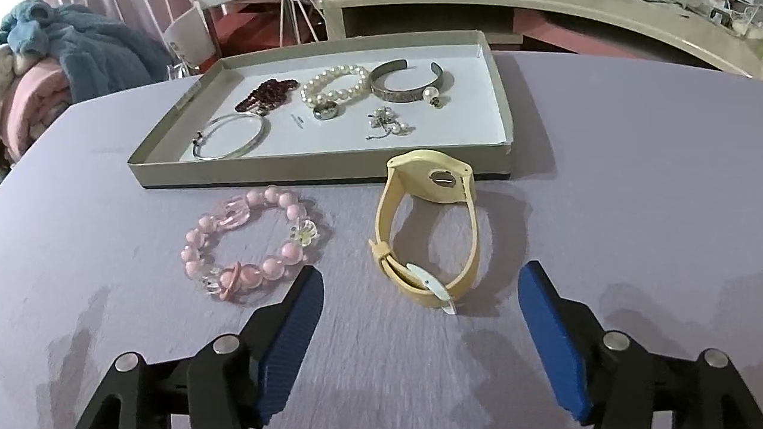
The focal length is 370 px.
the pale yellow watch width, estimated:
56 millimetres
measured depth of the pale yellow watch:
194 millimetres
